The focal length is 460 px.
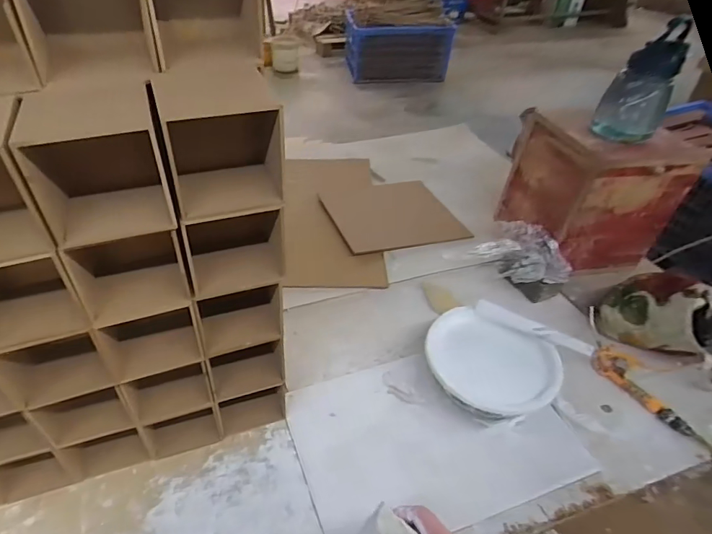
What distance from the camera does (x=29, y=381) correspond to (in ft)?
1.680

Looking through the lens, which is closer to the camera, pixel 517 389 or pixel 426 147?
pixel 517 389

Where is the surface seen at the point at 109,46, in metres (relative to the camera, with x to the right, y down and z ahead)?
(-0.269, -0.240, 0.474)

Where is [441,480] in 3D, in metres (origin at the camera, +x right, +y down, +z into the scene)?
(0.145, 0.369, 0.805)

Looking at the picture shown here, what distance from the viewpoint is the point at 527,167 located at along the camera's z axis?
3.648ft

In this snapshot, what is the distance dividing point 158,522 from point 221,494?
9.5 centimetres

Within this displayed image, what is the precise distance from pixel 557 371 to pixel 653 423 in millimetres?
210

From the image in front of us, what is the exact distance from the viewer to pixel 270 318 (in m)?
0.632

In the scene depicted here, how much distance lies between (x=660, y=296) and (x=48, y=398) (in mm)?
1032

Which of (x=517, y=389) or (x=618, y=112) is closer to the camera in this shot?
(x=517, y=389)

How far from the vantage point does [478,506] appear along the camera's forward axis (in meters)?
0.795

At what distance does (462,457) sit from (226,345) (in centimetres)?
46.6

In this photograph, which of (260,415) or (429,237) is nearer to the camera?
(260,415)

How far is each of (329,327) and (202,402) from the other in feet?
1.032

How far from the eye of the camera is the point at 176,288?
512mm

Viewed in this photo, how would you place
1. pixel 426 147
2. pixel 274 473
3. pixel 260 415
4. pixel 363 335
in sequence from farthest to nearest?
1. pixel 426 147
2. pixel 363 335
3. pixel 260 415
4. pixel 274 473

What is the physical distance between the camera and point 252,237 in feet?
1.910

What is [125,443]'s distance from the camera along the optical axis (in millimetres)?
742

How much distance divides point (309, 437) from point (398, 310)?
0.348m

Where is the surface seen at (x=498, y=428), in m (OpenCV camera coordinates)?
(0.246, 0.281, 0.825)

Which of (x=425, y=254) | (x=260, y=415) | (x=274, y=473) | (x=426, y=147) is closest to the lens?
(x=274, y=473)

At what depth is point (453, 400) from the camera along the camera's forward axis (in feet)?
2.648

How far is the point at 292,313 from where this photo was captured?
3.136ft
